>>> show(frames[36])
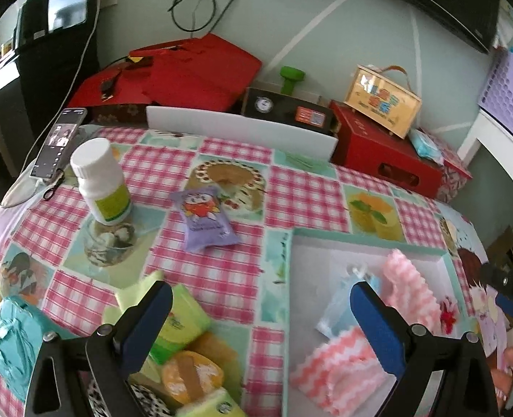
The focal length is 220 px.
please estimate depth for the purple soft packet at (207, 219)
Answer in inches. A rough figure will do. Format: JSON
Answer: {"estimate_in": 10}
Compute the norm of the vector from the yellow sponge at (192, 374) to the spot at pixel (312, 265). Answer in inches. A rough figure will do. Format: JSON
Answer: {"estimate_in": 7}
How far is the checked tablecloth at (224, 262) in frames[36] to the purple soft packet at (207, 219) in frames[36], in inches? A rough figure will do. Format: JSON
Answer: {"estimate_in": 2}
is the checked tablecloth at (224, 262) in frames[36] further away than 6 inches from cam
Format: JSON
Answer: {"estimate": true}
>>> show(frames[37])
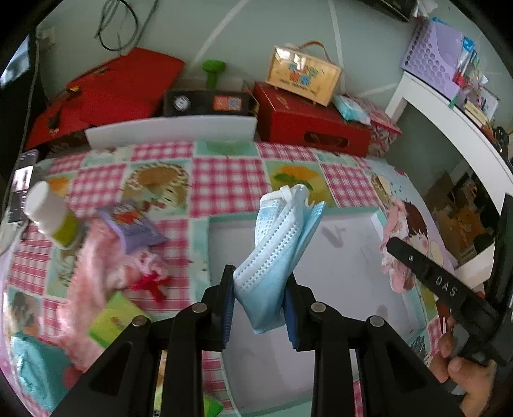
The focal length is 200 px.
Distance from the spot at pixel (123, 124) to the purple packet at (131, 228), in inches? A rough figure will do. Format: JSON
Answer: {"estimate_in": 11}
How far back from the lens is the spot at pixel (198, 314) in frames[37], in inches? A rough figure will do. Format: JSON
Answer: {"estimate_in": 3}
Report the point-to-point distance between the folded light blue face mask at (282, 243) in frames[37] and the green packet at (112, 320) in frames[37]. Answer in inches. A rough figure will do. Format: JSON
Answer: {"estimate_in": 7}
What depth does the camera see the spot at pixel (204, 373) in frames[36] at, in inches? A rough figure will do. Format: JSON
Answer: {"estimate_in": 5}
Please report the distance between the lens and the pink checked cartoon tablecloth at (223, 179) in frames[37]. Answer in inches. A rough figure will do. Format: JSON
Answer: {"estimate_in": 12}
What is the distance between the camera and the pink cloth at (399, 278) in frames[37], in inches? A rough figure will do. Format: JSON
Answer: {"estimate_in": 6}
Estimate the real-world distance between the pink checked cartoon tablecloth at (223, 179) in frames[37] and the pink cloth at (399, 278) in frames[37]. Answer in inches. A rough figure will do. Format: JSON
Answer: {"estimate_in": 11}
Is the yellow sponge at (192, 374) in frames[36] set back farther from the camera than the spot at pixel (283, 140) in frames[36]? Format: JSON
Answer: {"estimate": false}
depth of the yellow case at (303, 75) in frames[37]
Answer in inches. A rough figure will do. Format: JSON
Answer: {"estimate_in": 17}
